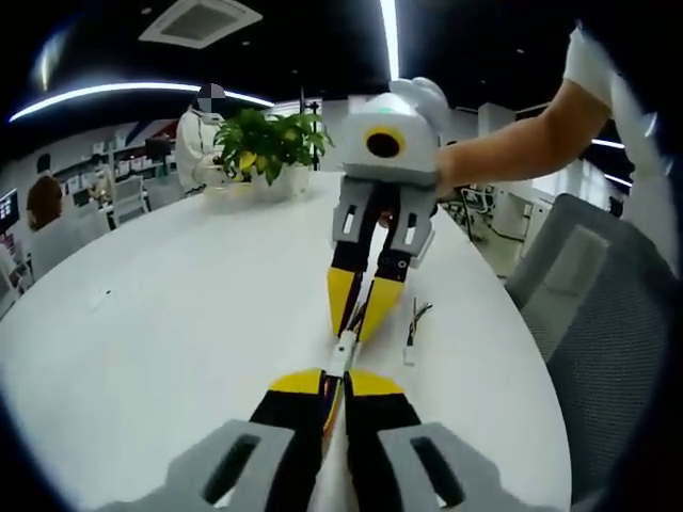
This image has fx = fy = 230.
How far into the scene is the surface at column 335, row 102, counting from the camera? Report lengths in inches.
approx. 168.8 inches
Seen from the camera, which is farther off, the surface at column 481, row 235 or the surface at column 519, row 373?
the surface at column 481, row 235
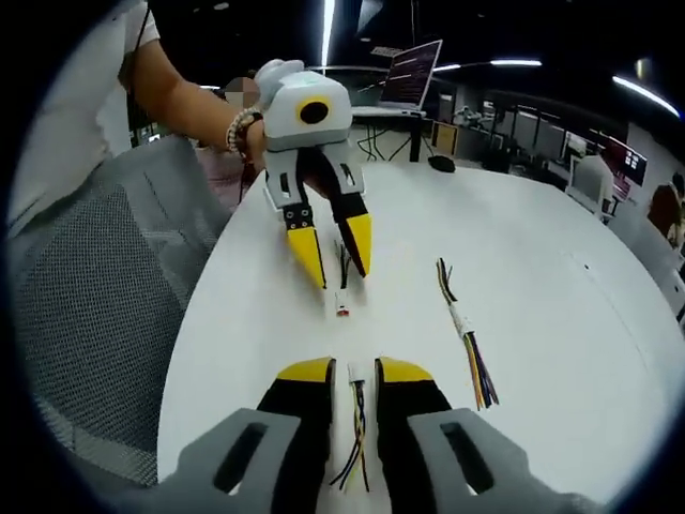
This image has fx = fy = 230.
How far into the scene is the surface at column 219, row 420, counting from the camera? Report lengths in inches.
approx. 4.4 inches
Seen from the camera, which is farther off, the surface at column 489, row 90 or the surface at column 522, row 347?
the surface at column 489, row 90
